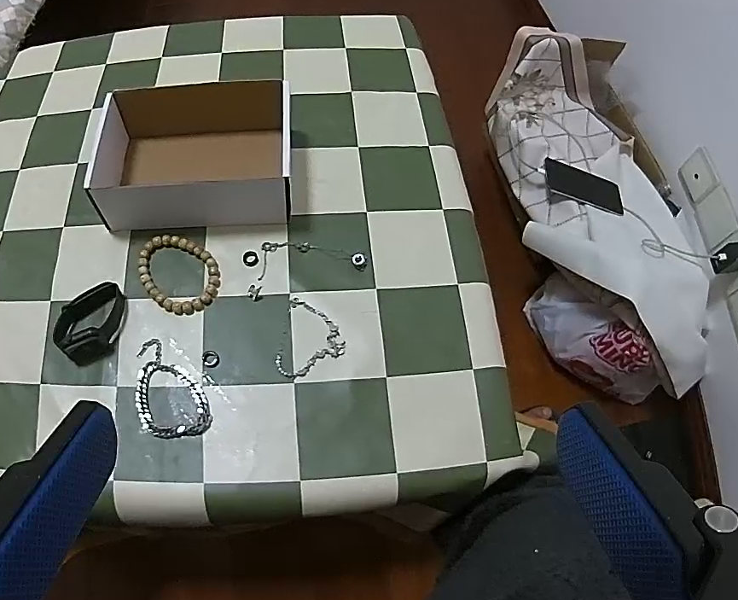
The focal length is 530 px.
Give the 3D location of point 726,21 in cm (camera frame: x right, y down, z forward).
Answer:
(60.8, -44.1, 63.4)

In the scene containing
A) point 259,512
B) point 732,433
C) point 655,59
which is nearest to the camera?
point 259,512

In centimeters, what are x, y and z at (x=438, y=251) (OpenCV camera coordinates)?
(6.3, -4.4, 47.6)

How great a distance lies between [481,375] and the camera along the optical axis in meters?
0.433

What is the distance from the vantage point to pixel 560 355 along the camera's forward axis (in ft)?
2.776

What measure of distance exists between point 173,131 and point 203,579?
0.634 metres

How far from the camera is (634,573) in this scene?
0.246 feet

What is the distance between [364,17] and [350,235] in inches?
12.94

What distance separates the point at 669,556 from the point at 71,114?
62.6cm

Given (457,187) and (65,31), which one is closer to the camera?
(457,187)

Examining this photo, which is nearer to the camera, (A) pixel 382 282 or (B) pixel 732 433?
(A) pixel 382 282

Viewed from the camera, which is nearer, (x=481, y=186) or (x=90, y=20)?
(x=481, y=186)

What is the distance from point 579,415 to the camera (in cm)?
10.4

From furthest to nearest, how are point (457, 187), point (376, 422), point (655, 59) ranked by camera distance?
point (655, 59)
point (457, 187)
point (376, 422)

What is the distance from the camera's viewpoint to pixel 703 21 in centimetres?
68.7

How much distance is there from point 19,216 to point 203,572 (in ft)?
1.871

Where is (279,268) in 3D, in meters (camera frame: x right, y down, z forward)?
(-0.078, -0.027, 0.452)

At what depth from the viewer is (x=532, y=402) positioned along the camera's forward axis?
88.1 centimetres

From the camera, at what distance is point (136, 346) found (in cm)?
40.9

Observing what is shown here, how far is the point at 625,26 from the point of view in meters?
0.905

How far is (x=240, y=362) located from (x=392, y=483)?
0.508 feet

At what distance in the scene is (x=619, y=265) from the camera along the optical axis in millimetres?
707

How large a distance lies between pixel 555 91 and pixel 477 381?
0.704 metres
